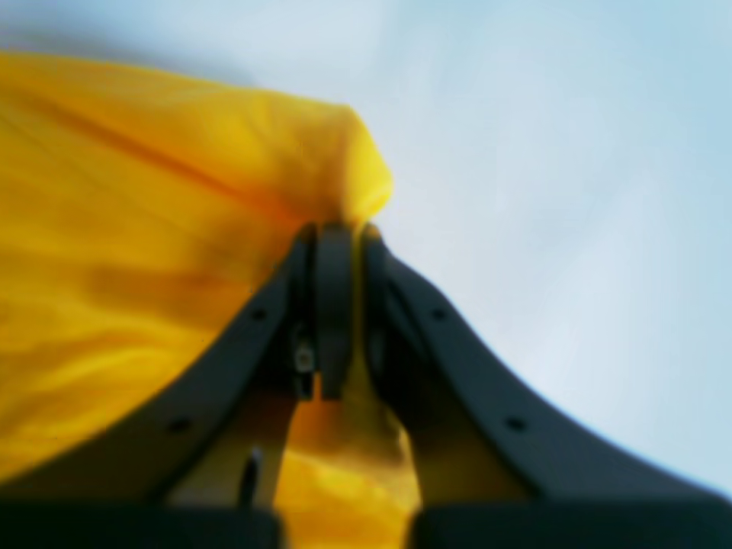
what is distance of point [211, 428] to the camera
Roughly is fine. Tell me briefly. About 2 inches.
Find the distance between point [166, 438] and the camera. Roughly is fine. Tell me briefly. Looks like 2 inches.
depth of point [561, 465]
Roughly is fine. Answer in a sentence. It's roughly 2 inches from the lens.
distance from camera to point [605, 484]? Roughly is fine. Tell me briefly. About 2 inches.
